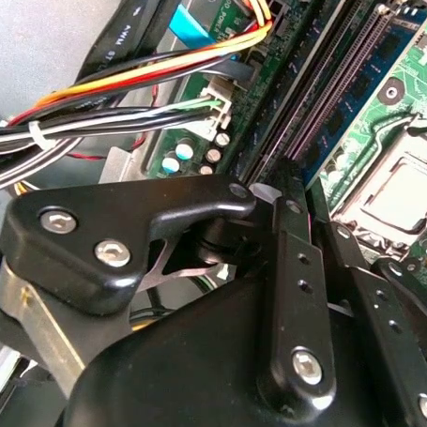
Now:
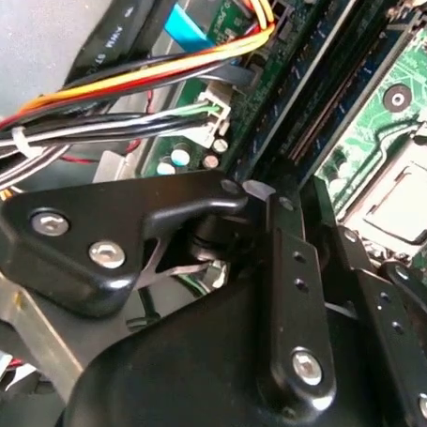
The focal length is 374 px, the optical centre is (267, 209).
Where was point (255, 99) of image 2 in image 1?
[255, 95]
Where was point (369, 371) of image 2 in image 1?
on the gripper
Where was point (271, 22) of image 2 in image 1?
[269, 20]
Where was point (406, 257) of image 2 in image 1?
[404, 246]
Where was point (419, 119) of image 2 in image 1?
[412, 111]
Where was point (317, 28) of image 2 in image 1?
[312, 25]
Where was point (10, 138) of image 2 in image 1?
[27, 131]
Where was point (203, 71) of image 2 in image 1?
[205, 66]
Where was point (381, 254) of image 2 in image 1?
[379, 244]
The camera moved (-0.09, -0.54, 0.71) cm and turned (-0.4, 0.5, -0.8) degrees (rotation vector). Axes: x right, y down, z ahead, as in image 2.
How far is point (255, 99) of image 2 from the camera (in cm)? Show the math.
Match in image 1: (255, 95)
Lens distortion: small
With the camera's turn undone = (255, 95) rotated by (0.4, -0.5, 0.8) degrees = (253, 92)
Shift in y = 92 - 99 = -7 px, too small to triangulate
Estimated depth ~ 15.1 cm
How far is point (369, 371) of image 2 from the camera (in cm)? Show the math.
Match in image 1: it moves with the camera, so can't triangulate
Estimated depth ~ 8.1 cm
